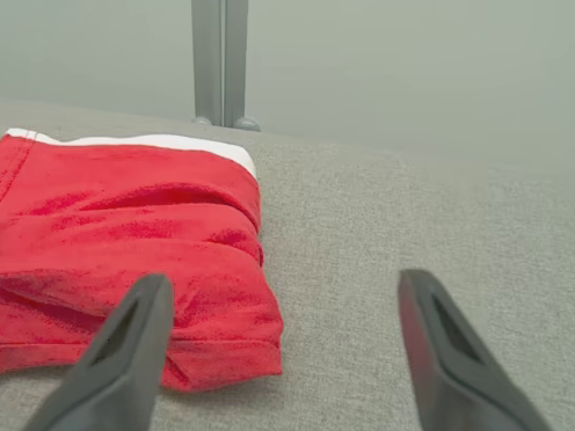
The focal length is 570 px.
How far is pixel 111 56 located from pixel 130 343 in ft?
2.620

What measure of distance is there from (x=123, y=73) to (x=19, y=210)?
593 mm

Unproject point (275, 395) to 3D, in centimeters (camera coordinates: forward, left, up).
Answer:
(24.4, 0.5, -7.8)

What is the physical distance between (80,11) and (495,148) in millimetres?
598

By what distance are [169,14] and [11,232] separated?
1.946ft

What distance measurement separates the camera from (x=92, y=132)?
0.457 meters

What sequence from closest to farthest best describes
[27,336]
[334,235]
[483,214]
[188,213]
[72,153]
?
[27,336] → [188,213] → [72,153] → [334,235] → [483,214]

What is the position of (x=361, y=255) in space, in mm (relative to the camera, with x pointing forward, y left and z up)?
(335, -43, -24)

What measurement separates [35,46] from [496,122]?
0.656 metres

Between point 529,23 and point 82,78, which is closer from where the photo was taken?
point 529,23

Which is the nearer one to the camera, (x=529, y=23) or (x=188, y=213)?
(x=188, y=213)

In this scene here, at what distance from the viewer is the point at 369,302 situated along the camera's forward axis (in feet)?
0.984

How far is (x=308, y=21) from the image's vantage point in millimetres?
754

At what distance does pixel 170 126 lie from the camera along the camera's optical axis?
0.491 metres

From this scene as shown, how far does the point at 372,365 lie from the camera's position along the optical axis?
26.3 centimetres

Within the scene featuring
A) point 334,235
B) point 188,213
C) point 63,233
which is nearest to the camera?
point 63,233

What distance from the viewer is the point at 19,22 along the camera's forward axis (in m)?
0.815

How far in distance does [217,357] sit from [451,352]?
152 millimetres

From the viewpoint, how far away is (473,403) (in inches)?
3.10

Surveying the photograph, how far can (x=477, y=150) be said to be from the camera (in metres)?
0.797

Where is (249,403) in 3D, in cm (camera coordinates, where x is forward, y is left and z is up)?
(24.0, 1.6, -8.1)

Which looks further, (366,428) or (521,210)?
(521,210)

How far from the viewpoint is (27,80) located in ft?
2.815
